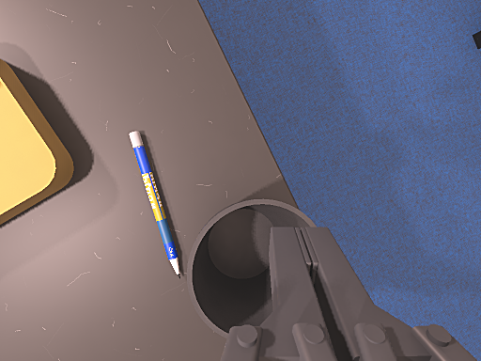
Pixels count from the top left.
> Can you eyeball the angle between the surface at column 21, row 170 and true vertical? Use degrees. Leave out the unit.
90
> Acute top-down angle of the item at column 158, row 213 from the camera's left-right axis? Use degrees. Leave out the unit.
73
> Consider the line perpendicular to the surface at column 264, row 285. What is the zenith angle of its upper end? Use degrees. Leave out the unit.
79
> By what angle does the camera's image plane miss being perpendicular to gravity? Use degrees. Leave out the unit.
8
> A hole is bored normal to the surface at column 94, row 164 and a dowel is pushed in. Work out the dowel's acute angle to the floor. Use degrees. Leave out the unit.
90
